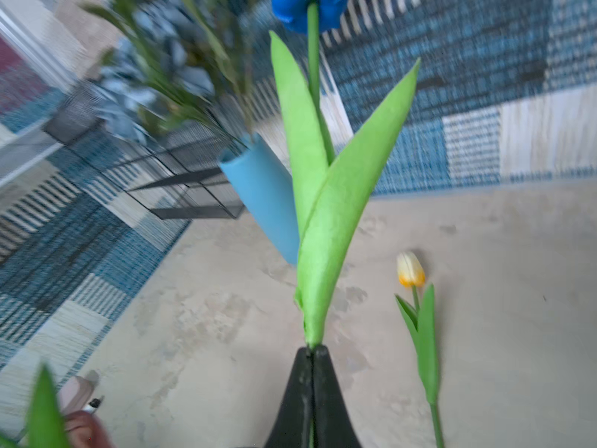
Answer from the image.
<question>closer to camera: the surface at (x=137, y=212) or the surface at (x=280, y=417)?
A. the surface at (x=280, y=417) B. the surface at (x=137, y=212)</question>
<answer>A</answer>
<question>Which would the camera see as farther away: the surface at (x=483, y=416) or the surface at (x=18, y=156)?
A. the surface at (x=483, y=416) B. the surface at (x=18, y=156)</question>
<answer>B</answer>
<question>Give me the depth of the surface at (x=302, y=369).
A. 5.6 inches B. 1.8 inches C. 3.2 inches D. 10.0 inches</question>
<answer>C</answer>
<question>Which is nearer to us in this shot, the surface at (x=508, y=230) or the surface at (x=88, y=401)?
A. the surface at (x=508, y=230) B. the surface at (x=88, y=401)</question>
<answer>A</answer>
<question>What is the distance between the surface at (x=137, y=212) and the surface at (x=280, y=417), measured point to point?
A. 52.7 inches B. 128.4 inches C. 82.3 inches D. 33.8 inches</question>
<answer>D</answer>
